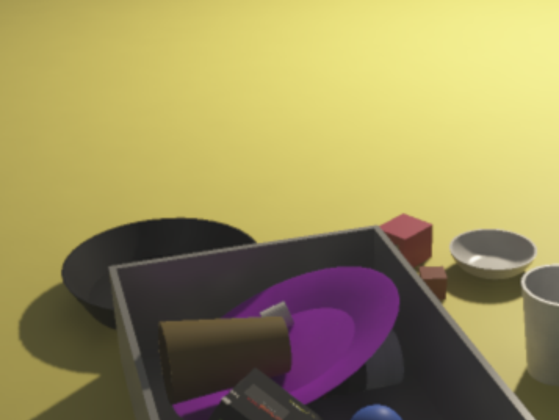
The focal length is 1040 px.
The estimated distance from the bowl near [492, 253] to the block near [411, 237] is 0.12 metres.
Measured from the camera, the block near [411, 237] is 1.30 metres away.
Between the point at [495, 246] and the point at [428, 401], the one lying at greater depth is the point at [495, 246].
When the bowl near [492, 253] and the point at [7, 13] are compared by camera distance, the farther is the point at [7, 13].
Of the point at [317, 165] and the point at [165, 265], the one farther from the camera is the point at [317, 165].
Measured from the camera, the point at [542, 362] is 1.07 metres away.
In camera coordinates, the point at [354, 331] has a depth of 0.99 metres.
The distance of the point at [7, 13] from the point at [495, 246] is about 1.55 metres.
